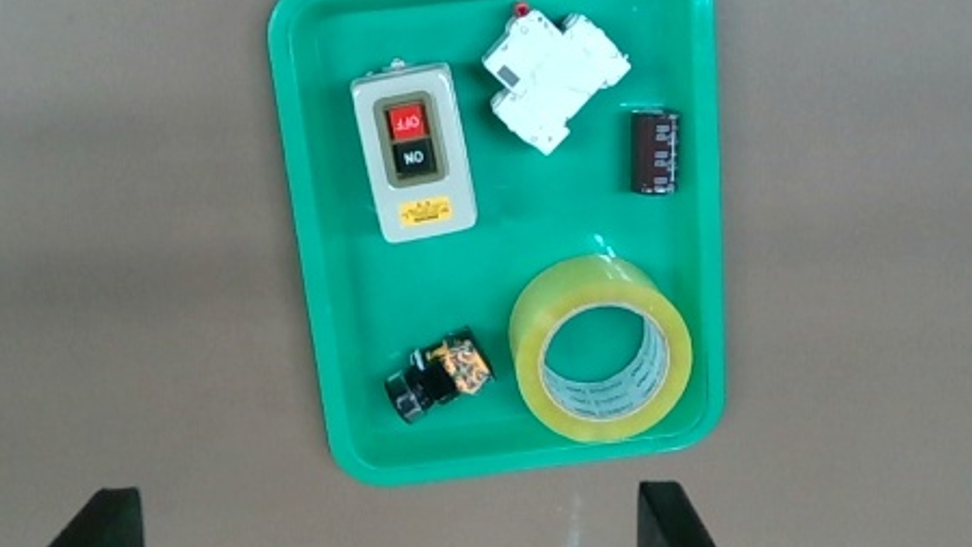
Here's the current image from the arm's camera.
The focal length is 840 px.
pointing line of jaws within 30 mm of the green tray located at (381, 299)

no

how much further forward from the gripper tips to the green tray located at (381, 299)
Give it in mm.

389 mm

What is the lateral distance, with direction, from the gripper tips to the tape located at (616, 407), in mm?

right 120 mm

